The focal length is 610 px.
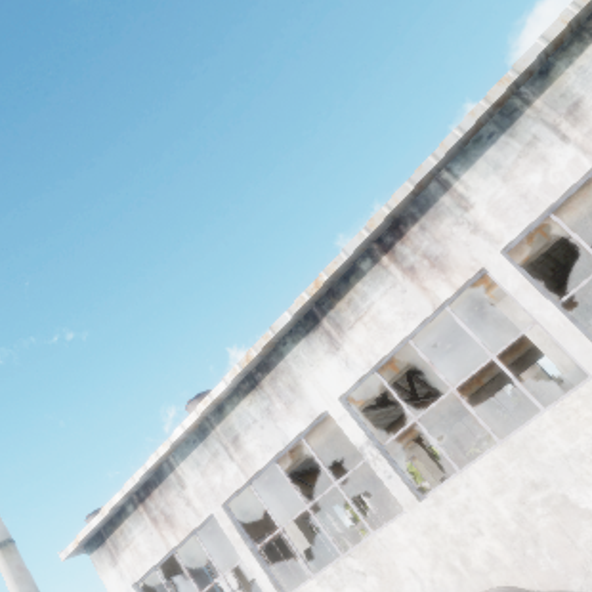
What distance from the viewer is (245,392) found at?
1416 centimetres

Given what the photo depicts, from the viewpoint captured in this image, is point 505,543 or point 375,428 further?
point 375,428

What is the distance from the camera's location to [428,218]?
12.5 meters

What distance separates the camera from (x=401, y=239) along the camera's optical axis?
12.7 m

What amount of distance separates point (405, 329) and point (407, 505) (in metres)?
3.48

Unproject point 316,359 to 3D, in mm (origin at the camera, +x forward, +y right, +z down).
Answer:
(13373, 372, 1461)

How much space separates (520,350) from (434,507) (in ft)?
51.4

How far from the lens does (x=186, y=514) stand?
48.2 feet

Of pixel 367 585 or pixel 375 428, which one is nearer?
pixel 367 585

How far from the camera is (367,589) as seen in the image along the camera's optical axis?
40.3 feet

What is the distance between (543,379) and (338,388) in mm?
24402

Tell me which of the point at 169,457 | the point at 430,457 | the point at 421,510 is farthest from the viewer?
the point at 430,457

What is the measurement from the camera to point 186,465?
583 inches

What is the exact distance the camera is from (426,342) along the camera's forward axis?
1527cm

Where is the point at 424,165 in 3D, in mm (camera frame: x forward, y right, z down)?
(12239, 2219, -2231)

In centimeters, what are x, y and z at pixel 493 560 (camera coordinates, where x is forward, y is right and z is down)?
(1128, 359, 492)

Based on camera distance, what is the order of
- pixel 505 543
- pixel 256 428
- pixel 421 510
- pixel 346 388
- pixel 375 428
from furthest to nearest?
pixel 375 428, pixel 256 428, pixel 346 388, pixel 421 510, pixel 505 543

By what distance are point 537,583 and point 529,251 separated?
6934mm

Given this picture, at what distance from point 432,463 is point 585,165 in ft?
60.7

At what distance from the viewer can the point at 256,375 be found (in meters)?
14.0

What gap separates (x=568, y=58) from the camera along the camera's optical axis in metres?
11.7

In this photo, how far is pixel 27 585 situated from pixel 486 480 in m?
51.0

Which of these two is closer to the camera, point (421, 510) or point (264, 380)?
point (421, 510)
